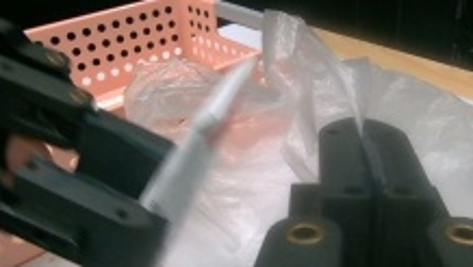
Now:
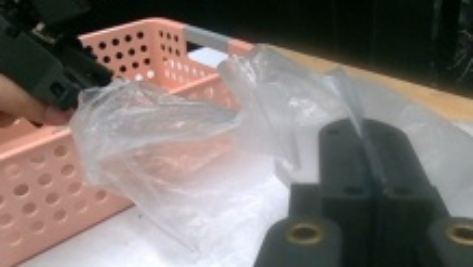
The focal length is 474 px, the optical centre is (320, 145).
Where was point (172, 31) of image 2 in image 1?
[202, 6]
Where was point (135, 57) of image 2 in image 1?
[163, 33]
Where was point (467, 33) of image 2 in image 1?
out of view
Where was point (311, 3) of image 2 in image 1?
out of view
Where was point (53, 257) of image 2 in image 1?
hidden
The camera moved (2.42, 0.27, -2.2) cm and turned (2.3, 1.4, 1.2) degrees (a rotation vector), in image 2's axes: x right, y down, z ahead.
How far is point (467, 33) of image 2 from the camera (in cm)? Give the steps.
In image 1: out of view, so can't triangulate
Estimated depth ≈ 192.7 cm
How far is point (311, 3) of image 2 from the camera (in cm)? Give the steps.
In image 1: out of view, so can't triangulate
Estimated depth ≈ 153.8 cm
